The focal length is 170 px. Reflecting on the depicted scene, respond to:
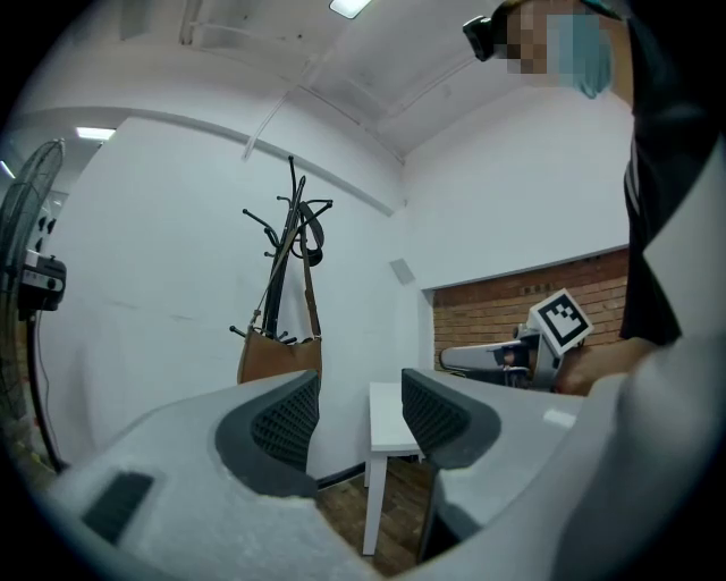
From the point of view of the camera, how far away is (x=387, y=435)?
0.631m

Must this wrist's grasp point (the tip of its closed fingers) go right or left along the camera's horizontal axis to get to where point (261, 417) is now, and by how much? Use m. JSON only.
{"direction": "left", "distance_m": 0.043}

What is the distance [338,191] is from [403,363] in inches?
52.80

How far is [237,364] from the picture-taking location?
614mm

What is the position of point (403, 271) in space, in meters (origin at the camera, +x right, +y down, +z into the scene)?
(0.309, -0.135, 1.293)

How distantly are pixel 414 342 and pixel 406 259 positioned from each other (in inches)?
25.24

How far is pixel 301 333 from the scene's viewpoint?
834 millimetres

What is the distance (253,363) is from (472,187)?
5.339 ft

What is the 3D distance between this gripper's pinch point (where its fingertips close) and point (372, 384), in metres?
0.937

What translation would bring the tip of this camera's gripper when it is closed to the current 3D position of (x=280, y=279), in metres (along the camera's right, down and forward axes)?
(-0.285, -0.086, 0.434)

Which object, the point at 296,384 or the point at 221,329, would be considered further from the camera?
the point at 221,329

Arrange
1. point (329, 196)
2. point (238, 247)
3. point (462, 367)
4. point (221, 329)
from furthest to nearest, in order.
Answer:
point (329, 196)
point (238, 247)
point (221, 329)
point (462, 367)

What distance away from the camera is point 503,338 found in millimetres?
878

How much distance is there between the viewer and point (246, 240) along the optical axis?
71.3 cm

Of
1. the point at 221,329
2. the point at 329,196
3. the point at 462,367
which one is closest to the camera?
the point at 462,367

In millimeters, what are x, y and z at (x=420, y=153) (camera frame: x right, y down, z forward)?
(611, -1453, 1502)

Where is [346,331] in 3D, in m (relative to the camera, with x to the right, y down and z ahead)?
(-0.098, 0.253, 0.993)

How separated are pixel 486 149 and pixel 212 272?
78.96 inches

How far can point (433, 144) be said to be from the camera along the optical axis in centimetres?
138.3

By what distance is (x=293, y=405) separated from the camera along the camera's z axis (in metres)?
0.064

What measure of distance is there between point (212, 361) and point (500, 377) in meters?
0.907

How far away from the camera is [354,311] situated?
3.461 ft

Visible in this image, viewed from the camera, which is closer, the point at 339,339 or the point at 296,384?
the point at 296,384

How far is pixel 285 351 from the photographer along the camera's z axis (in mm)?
454

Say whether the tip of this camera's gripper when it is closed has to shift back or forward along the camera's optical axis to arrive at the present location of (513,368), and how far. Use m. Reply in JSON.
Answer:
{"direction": "forward", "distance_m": 0.040}

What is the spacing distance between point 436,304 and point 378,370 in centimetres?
67.8

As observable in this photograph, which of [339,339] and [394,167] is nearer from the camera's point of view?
[339,339]
